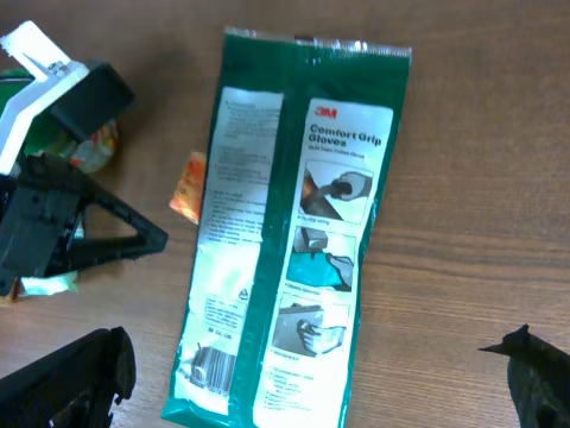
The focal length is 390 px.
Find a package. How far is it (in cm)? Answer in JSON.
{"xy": [309, 105], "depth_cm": 28.2}
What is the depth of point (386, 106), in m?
0.28
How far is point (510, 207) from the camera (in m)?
0.26
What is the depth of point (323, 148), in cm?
27.2
